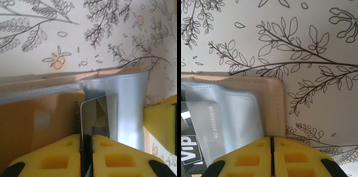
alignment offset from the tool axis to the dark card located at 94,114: 0.6 centimetres to the right and 0.6 centimetres up
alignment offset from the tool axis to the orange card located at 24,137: 3.0 centimetres to the left and 1.2 centimetres up
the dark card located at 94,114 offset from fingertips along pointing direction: 1.7 centimetres
